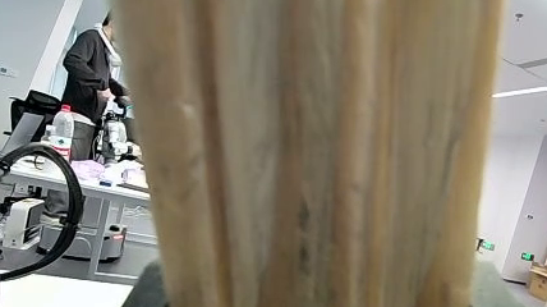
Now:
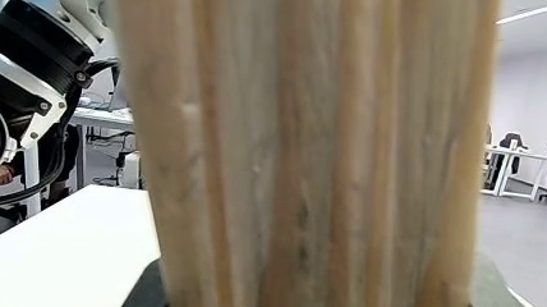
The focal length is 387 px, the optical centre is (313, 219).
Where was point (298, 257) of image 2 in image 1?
moved
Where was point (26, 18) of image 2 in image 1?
moved
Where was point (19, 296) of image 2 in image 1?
out of view
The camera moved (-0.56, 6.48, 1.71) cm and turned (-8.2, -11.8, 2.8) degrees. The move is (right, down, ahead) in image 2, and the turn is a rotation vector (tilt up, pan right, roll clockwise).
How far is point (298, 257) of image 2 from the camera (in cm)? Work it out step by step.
In image 1: it moved, so can't triangulate
Estimated depth ~ 5.8 cm
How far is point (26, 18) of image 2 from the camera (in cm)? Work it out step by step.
In image 1: it moved, so can't triangulate
Estimated depth ~ 26.5 cm
